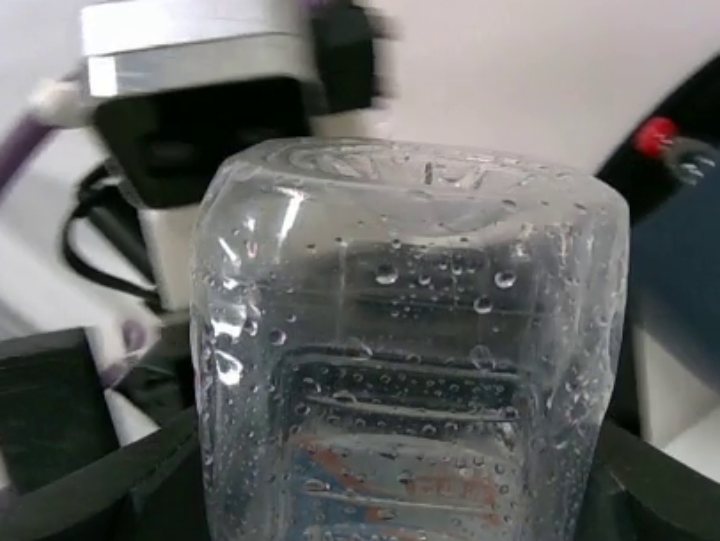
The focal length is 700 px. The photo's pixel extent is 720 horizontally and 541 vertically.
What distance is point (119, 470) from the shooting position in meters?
0.09

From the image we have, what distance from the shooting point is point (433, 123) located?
0.68 metres

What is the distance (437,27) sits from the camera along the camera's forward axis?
0.65 meters

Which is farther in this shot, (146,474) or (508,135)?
(508,135)

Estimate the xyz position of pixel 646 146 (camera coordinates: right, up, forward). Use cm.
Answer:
(24.1, 10.5, 57.4)

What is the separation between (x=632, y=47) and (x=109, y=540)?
2.072ft

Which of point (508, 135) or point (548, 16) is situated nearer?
point (548, 16)

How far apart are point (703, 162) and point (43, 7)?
608mm

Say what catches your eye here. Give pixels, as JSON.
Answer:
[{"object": "bottle", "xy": [408, 392]}]

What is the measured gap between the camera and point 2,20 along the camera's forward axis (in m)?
0.70

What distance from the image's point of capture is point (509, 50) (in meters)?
0.63

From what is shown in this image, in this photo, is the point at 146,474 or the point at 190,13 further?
the point at 190,13

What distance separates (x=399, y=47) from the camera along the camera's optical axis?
66.2 centimetres

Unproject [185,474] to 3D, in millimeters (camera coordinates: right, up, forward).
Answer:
(-23, -27, 94)

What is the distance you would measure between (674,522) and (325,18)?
4.87 inches

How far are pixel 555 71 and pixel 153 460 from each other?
60.6cm

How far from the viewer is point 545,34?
62.0cm

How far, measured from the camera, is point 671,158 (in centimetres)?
55.8
